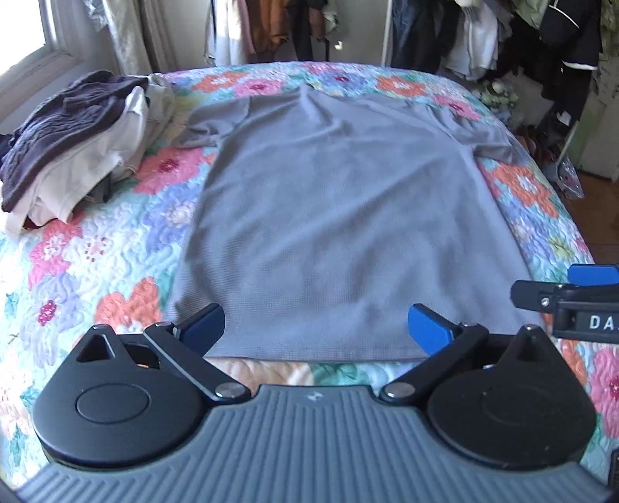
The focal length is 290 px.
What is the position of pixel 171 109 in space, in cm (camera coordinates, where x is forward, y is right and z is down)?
(61.6, -36.1, -33.3)

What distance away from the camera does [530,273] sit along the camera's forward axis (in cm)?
35.8

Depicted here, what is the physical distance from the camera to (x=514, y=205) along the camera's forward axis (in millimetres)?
450

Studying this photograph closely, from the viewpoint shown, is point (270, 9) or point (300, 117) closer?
point (300, 117)

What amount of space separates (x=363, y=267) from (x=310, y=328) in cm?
10.8

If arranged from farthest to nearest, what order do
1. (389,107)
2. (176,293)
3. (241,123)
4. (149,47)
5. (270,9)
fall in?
(149,47) > (270,9) > (389,107) > (241,123) > (176,293)

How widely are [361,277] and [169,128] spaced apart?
0.572 meters

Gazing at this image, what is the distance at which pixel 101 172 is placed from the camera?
0.414 meters

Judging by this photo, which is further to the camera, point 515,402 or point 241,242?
point 241,242

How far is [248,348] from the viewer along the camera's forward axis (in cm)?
30.3

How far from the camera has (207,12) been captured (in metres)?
1.002

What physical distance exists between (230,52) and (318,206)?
1026 mm

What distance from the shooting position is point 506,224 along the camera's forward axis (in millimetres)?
415

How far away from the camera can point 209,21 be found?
1.029 metres

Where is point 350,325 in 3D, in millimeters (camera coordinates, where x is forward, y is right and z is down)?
(325, 43, 99)

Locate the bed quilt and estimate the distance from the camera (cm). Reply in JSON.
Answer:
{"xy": [97, 263], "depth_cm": 35.5}

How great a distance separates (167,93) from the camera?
600 millimetres

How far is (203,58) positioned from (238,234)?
1442mm
